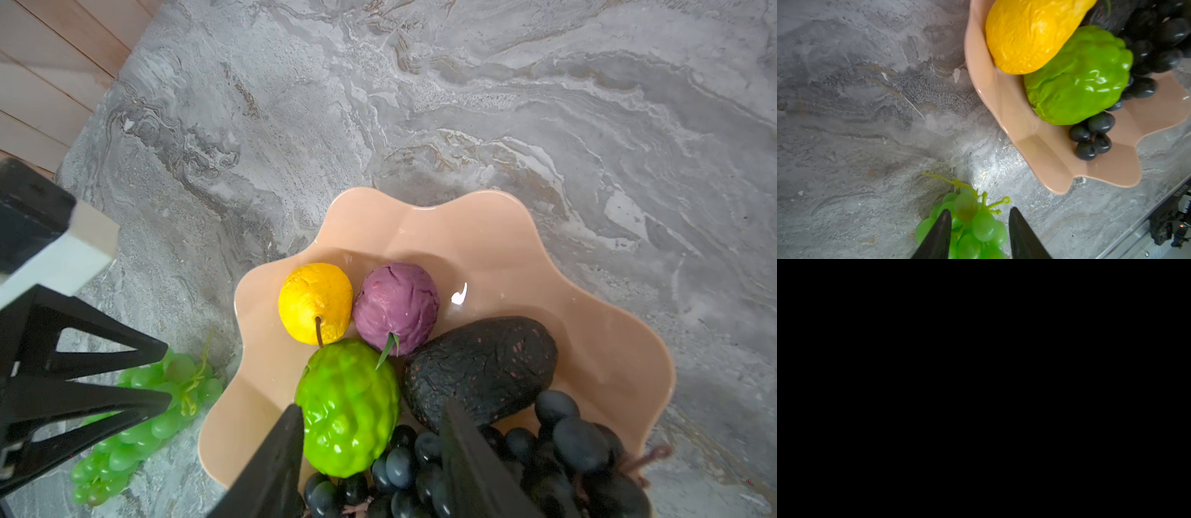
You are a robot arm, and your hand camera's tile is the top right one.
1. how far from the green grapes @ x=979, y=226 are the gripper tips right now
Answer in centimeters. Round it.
1 cm away.
